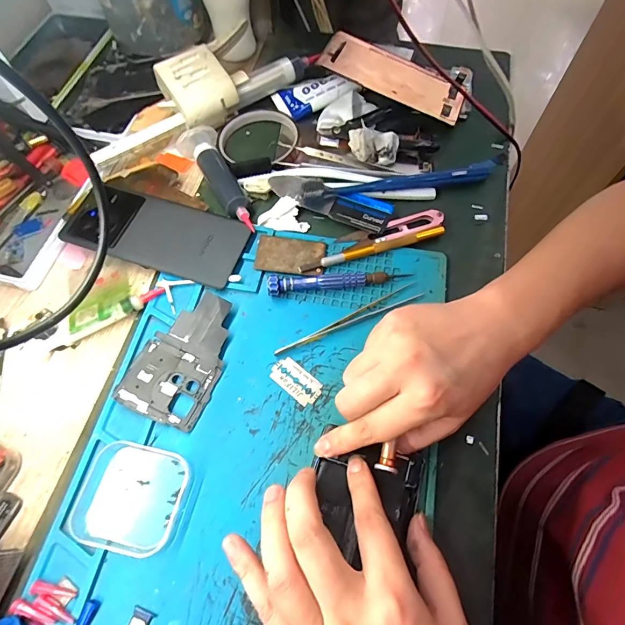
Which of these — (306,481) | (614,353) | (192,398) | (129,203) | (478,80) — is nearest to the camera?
(306,481)

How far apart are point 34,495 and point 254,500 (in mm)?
157

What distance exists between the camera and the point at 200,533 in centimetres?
25.2

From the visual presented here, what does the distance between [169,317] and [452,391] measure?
23.0 cm

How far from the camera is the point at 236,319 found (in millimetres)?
322

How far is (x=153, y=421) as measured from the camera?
282mm

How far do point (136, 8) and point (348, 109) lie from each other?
255 mm

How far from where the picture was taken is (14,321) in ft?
1.095

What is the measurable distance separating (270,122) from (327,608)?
43.2 cm

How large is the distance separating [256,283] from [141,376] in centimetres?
11.8

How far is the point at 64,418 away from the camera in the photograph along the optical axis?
29.6cm

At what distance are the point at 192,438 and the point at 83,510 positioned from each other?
79 mm

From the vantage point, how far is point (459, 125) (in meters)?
0.415

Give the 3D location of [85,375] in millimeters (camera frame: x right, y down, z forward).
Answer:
(-184, 51, 311)

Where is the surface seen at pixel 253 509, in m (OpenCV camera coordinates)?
(-0.040, 0.135, 0.257)

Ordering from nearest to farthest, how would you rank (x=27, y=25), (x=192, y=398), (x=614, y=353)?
(x=192, y=398) < (x=27, y=25) < (x=614, y=353)

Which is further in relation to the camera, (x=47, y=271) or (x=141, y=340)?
(x=47, y=271)

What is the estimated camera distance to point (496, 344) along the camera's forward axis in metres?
0.247

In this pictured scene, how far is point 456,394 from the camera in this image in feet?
0.735

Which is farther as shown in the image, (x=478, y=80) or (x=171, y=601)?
(x=478, y=80)

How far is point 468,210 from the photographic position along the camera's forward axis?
1.201ft

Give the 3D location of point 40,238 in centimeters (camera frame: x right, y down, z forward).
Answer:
(-26.0, -7.1, 37.1)

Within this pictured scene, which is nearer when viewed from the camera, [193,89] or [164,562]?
[164,562]
